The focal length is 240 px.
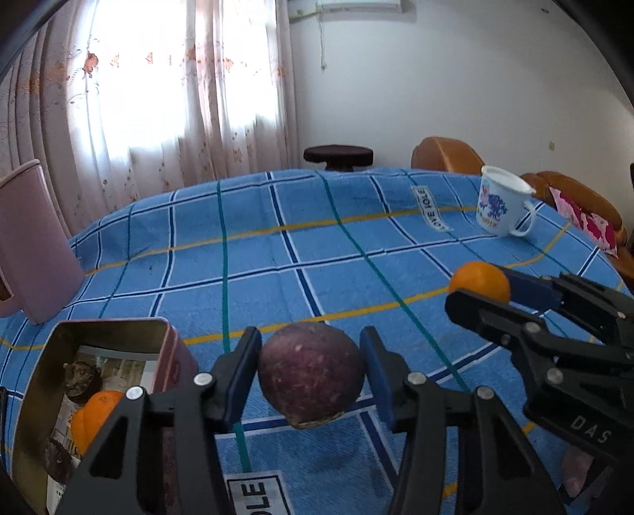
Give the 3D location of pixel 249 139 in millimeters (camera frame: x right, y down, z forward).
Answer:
(-439, -957, 1536)

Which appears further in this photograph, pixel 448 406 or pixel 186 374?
pixel 186 374

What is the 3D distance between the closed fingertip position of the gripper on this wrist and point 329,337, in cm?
3.3

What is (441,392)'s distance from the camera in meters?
0.07

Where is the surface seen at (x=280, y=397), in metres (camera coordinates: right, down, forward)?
(-0.012, 0.052, 0.090)

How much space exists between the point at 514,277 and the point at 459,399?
0.288 ft

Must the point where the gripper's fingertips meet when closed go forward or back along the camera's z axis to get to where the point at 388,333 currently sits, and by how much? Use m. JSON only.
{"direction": "forward", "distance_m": 0.052}

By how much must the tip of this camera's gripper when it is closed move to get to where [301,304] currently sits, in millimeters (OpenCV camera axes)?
(-7, -5, 81)

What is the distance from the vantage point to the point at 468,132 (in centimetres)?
171.9

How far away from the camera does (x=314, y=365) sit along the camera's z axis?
0.09 meters

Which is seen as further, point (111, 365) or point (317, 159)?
point (317, 159)

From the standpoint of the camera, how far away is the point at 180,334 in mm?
185

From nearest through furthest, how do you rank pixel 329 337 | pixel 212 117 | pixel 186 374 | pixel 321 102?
pixel 329 337 < pixel 186 374 < pixel 212 117 < pixel 321 102

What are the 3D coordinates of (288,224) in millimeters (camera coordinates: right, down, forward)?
(-28, -63, 318)

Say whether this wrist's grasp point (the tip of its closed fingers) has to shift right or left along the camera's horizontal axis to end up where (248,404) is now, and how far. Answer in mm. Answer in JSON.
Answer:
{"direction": "left", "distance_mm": 40}

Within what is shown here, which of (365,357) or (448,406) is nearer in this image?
(448,406)

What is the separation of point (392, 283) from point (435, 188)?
23.6 centimetres

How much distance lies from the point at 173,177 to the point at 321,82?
1.82 meters

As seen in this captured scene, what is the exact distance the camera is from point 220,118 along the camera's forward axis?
118.7cm

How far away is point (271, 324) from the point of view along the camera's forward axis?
195 millimetres

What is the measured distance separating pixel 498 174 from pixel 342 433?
0.43 meters

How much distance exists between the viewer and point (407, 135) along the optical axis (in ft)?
6.43

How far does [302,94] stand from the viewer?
1979 mm

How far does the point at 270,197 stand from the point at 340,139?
2.25 m

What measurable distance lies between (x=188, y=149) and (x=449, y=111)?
227.1 cm

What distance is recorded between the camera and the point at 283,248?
0.940ft

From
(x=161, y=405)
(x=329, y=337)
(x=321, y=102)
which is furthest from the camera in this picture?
(x=321, y=102)
